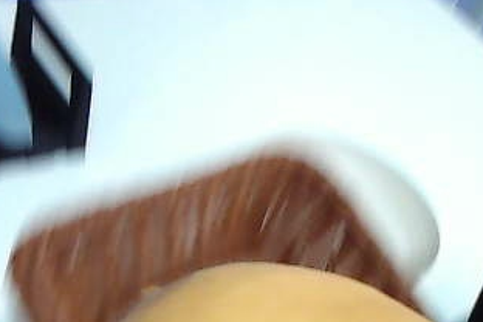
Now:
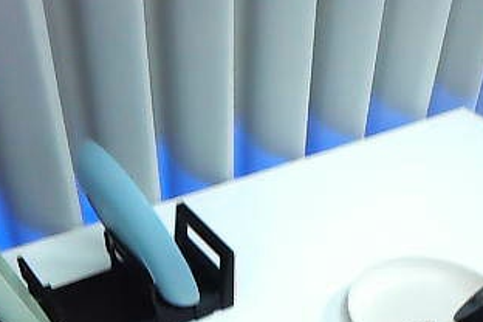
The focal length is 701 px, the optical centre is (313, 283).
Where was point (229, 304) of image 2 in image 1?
[79, 151]
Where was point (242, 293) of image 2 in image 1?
[98, 140]
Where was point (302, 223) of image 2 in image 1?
[192, 64]
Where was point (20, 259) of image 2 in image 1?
out of view
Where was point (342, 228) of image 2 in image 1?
[243, 80]
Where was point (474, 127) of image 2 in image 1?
out of view
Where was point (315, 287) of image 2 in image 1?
[197, 149]
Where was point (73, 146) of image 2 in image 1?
out of view
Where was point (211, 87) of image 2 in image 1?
out of view
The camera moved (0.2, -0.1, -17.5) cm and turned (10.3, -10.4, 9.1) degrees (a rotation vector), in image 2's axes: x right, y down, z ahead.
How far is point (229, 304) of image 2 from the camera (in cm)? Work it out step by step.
Match in image 1: (79, 151)
Lens distortion: small
Without the rotation = (79, 151) rotated by (-10.3, 10.4, -9.1) degrees = (209, 308)
Shift in x = 209 − 229 = -20 px
Pixels from centre = 209 − 313 = -104 px
Depth = (focal length × move right − pixels from centre × move ahead) / shift = (701 × 0.2 − (-104) × (-17.5)) / (-20) = (140.2 − 1820) / (-20) = -1679.8 / (-20) = 84.0 cm
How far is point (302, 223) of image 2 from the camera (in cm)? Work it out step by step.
Match in image 1: (192, 64)
Lens distortion: small
Without the rotation = (192, 64) rotated by (-10.3, 10.4, -9.1) degrees = (301, 209)
Shift in y = 209 − 223 = -14 px
Pixels from centre = 209 − 283 = -74 px
Depth = (focal length × move down − pixels from centre × move ahead) / shift = (701 × (-0.1) − (-74) × (-17.5)) / (-14) = (-70.1 − 1295) / (-14) = -1365.1 / (-14) = 97.5 cm
